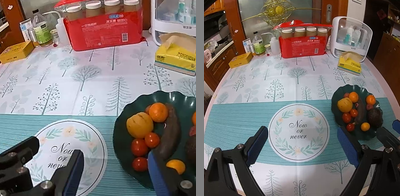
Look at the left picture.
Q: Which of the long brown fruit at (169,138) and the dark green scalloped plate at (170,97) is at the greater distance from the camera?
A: The dark green scalloped plate is the farther one.
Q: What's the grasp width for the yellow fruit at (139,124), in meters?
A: Probably around 0.052 meters.
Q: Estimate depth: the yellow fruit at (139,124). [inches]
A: 11.8 inches or so.
